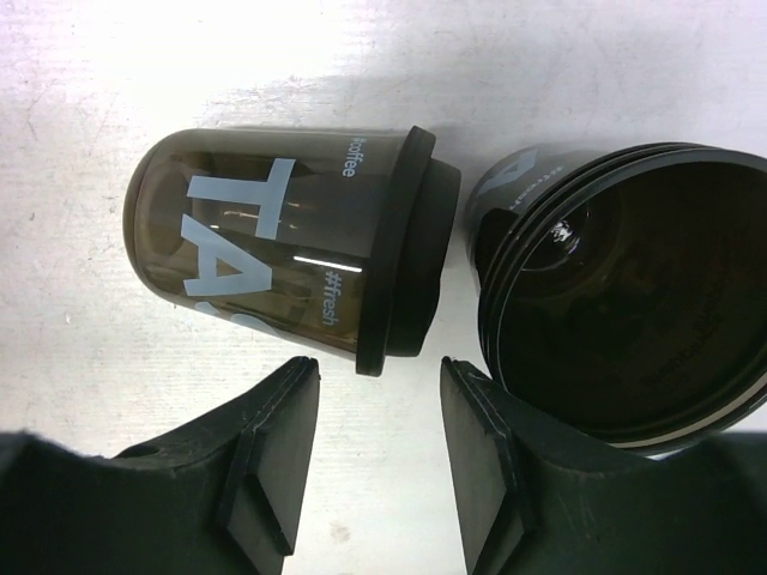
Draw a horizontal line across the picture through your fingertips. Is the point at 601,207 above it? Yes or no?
yes
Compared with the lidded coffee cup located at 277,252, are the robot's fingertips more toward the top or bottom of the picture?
bottom
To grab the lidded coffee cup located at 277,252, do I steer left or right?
left
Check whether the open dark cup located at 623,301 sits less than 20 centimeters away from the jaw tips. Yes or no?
yes
